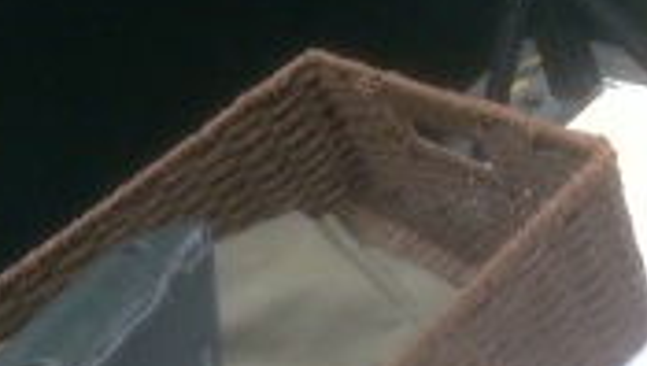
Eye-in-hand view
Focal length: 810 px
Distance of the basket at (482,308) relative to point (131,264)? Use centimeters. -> I'd say 25cm.
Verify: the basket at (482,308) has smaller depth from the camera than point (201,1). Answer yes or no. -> Yes.
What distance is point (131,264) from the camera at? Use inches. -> It's roughly 3in from the lens.
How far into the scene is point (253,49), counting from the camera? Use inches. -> It's 52in away.
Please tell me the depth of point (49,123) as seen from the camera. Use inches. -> That's 47in.
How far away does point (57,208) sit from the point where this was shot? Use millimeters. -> That's 1224mm.
